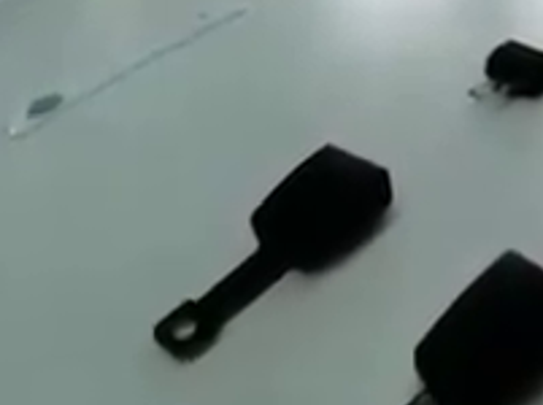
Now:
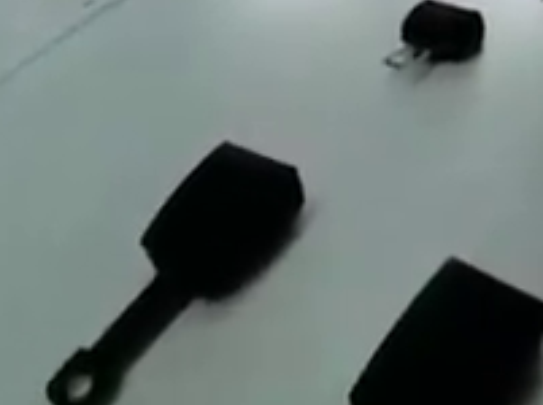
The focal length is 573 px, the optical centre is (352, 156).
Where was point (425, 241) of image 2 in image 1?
[490, 237]
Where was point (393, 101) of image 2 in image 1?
[473, 127]
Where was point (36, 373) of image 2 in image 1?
[144, 319]
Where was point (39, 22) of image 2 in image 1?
[154, 30]
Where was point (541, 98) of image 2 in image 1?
out of view
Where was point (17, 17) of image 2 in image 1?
[133, 23]
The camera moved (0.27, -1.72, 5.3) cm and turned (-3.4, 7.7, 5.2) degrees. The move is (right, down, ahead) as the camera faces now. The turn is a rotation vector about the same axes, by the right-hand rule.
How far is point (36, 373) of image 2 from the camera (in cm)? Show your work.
Same point in image 1: (144, 319)
Lens distortion: too large to triangulate
Estimated depth ~ 22.1 cm
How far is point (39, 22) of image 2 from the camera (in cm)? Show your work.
Same point in image 1: (154, 30)
Lens distortion: too large to triangulate
Estimated depth ~ 50.3 cm
